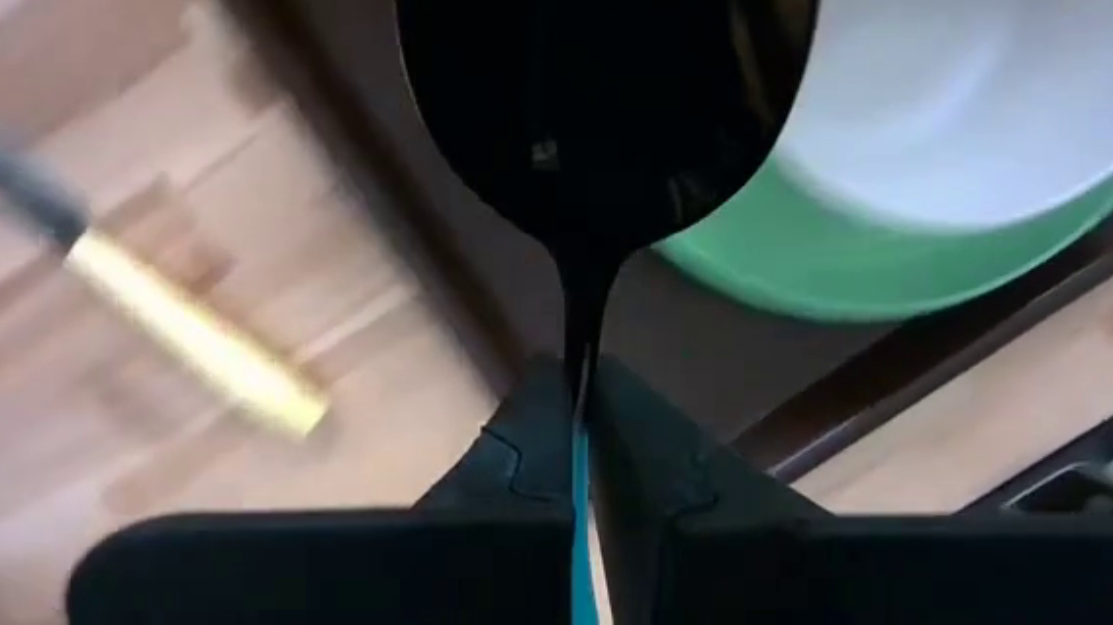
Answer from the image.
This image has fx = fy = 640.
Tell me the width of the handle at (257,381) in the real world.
20 mm

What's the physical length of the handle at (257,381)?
111 mm

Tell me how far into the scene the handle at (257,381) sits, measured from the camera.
245 mm

